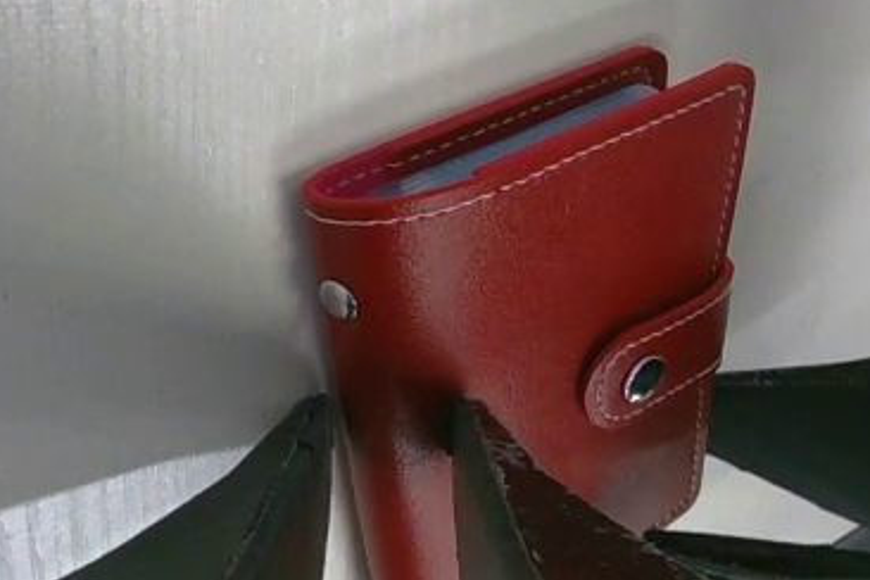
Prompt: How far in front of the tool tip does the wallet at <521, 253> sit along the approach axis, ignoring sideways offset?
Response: approximately 1.3 cm

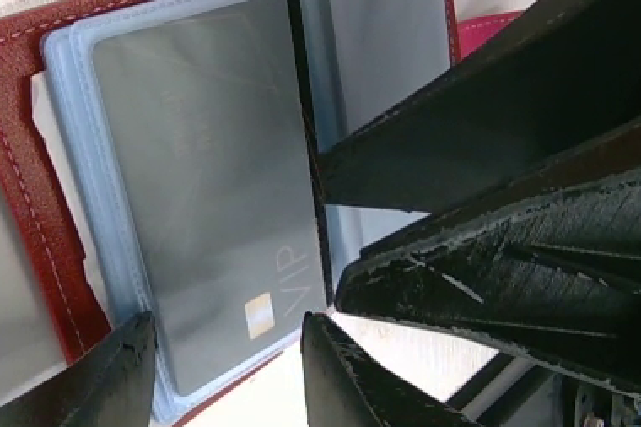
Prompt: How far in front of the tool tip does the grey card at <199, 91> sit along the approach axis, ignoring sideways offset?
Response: approximately 3.7 cm

